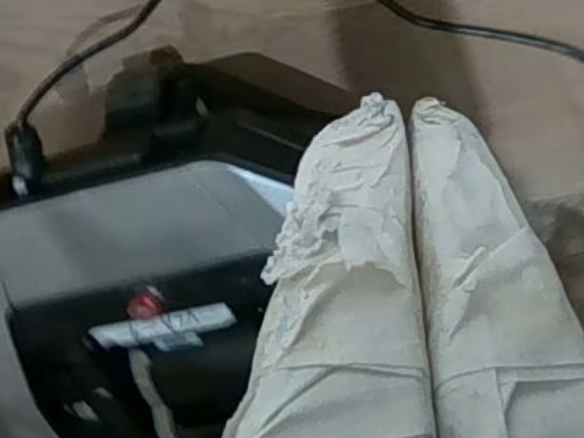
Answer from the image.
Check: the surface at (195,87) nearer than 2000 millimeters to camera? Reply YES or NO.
YES
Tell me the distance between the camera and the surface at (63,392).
About 839 millimeters
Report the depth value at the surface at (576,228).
About 925 millimeters
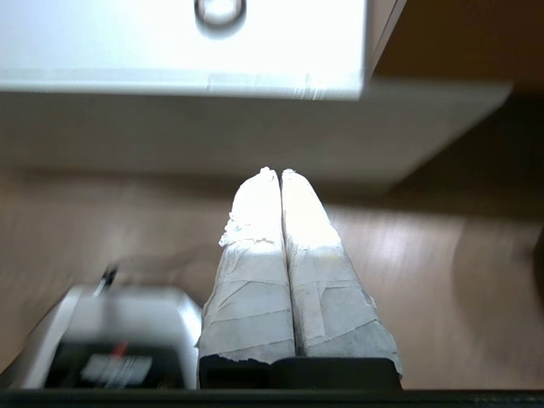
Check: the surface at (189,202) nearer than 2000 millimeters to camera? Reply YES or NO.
YES
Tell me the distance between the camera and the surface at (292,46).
About 419 millimeters
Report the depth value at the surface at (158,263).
About 980 millimeters
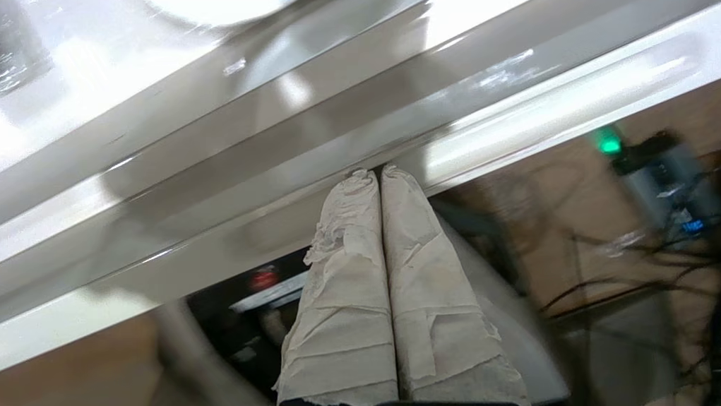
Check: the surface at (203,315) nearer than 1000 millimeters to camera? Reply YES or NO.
YES
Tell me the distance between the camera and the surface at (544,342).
About 663 millimeters
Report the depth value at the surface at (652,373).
About 996 millimeters
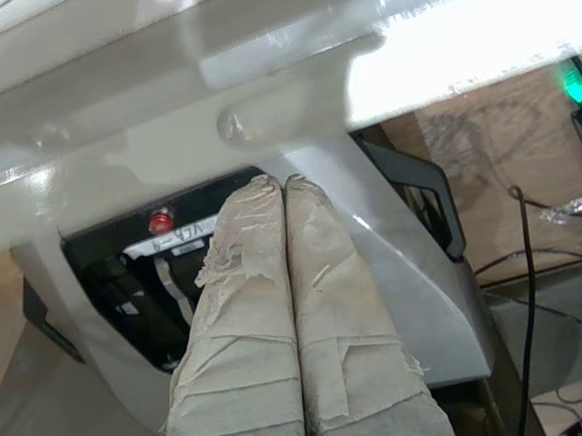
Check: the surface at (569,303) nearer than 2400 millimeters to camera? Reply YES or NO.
YES
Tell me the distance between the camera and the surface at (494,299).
About 982 millimeters
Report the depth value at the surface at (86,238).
About 586 millimeters
